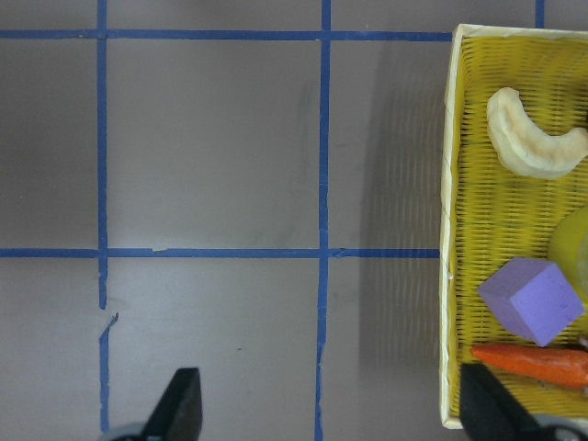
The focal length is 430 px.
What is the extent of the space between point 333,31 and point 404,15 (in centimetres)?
8.0

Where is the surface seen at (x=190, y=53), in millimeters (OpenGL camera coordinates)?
(-113, 182, -460)

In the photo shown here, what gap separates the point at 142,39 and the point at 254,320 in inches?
12.96

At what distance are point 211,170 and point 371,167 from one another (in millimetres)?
176

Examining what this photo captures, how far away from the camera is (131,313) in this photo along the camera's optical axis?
1.567 feet

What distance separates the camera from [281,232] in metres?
0.474

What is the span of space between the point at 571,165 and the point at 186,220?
40.8cm

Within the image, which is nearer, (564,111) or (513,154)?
(513,154)

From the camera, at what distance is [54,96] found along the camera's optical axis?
0.461 m

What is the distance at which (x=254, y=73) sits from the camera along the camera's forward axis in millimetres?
462

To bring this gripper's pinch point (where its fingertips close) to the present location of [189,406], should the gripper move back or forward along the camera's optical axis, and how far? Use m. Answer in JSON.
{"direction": "back", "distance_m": 0.029}

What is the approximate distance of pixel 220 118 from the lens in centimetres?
46.5

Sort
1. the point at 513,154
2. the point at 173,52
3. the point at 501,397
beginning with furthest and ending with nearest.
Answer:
the point at 173,52
the point at 513,154
the point at 501,397

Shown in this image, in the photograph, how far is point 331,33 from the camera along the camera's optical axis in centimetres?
46.1

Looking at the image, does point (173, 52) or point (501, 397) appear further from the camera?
point (173, 52)

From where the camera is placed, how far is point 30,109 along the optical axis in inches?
18.18

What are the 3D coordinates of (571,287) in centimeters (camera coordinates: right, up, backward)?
(26.8, -6.3, -41.2)

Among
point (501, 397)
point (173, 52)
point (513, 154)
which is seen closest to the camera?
point (501, 397)

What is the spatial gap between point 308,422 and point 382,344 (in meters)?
0.124

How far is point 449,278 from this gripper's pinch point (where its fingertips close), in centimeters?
28.9

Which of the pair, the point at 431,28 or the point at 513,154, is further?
the point at 431,28

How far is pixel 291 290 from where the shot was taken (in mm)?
478

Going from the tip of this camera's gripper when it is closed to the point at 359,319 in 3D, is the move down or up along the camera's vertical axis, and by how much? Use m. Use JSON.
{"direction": "down", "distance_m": 0.052}

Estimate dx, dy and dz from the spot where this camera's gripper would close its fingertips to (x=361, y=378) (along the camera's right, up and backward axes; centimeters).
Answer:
(6.3, -12.1, -32.6)

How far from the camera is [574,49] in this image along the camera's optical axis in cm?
42.2

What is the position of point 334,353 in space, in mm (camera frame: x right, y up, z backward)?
(45, -149, -484)

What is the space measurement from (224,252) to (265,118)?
0.506 feet
